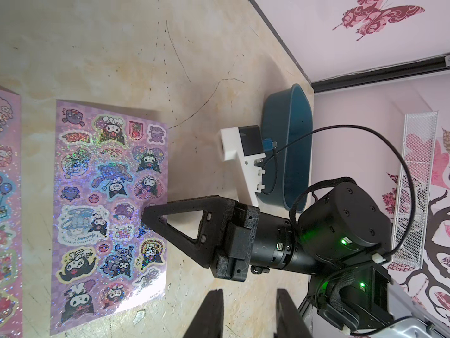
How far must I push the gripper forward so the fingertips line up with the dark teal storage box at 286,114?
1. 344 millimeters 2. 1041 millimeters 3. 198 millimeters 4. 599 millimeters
1
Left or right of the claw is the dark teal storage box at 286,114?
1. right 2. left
1
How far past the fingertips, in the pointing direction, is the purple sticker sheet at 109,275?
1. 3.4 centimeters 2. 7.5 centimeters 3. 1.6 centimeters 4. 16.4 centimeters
2
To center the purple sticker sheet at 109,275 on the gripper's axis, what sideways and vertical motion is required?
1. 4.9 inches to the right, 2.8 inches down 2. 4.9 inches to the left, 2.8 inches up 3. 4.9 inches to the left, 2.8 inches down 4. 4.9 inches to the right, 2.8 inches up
3
